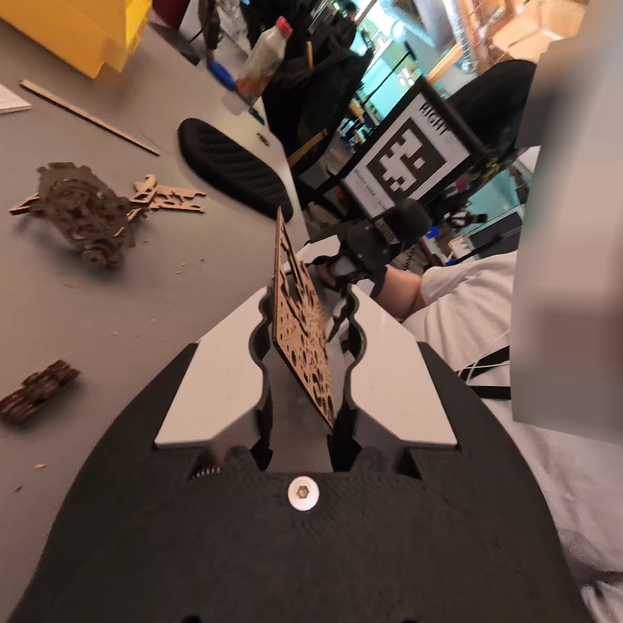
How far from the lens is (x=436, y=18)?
478.1 centimetres

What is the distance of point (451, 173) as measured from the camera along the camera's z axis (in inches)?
24.81

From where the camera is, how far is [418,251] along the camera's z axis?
374.9 centimetres

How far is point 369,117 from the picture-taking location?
182.34 inches

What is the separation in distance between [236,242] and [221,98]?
39.4cm

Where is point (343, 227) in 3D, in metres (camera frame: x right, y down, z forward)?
(0.043, -0.111, 0.349)

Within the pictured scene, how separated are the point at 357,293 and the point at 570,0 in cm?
611.5

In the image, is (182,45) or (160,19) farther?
(160,19)

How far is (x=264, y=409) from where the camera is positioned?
72 millimetres

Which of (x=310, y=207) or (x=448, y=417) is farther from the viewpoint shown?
(x=310, y=207)

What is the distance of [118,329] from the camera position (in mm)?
176

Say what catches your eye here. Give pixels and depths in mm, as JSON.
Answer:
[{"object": "grey table", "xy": [168, 303], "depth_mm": 212}, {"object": "thin wooden stick", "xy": [87, 116], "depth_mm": 245}, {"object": "yellow box", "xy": [74, 33], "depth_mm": 247}, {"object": "wooden sheet", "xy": [303, 337], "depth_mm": 179}, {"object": "bottle", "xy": [266, 57], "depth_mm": 637}, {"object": "part-built wooden model", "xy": [84, 215], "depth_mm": 162}]

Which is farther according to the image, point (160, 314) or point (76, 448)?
point (160, 314)

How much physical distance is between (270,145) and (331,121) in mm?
786

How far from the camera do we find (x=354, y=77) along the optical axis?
41.06 inches

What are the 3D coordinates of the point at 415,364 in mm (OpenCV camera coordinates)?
(33, 17, 84)

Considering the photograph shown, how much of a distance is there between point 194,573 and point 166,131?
42.5 cm

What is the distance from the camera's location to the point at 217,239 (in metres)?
0.293
